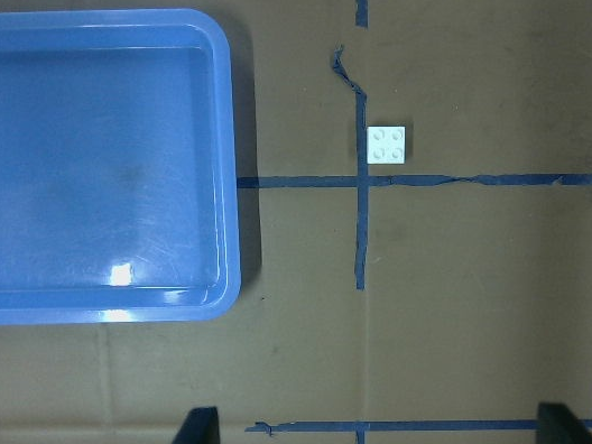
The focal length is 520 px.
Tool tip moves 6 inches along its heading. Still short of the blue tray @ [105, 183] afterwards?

yes

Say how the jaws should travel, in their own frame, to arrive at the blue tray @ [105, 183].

left by 8.8 inches, up by 2.8 inches, forward by 12.7 inches

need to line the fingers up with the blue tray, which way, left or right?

left

